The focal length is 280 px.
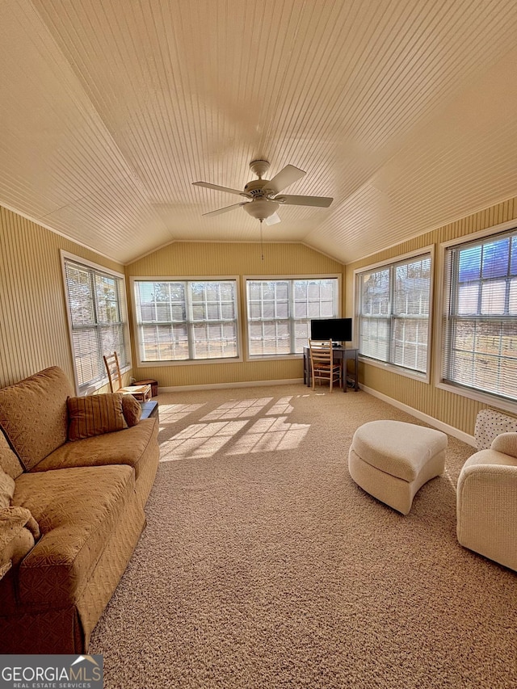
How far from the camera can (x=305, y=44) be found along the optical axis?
5.17 ft

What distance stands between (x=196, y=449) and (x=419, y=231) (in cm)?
386

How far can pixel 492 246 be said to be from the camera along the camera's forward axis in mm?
2801

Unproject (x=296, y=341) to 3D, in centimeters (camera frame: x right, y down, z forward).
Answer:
(80, -7, 591)

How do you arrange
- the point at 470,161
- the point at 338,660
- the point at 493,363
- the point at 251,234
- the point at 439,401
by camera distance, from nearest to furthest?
the point at 338,660, the point at 470,161, the point at 493,363, the point at 439,401, the point at 251,234

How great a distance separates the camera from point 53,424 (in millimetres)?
2188

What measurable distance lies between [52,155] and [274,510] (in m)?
3.17

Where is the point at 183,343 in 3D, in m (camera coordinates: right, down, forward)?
(-1.48, -0.02, 5.57)

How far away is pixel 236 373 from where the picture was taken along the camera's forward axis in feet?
18.8

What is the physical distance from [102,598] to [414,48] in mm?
3372

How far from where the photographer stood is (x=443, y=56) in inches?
63.9

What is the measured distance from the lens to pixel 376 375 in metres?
4.89

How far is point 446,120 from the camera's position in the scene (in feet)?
6.82

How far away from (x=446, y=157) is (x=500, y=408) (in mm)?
2352

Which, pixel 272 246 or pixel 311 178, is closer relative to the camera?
pixel 311 178

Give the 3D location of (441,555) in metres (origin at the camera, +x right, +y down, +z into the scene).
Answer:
(1.12, 1.29, 1.73)

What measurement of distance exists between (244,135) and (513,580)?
11.4 feet

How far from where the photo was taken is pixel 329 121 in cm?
219

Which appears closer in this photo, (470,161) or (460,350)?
(470,161)

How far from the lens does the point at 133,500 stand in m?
1.86

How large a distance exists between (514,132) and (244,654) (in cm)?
351

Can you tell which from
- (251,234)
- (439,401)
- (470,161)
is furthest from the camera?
(251,234)
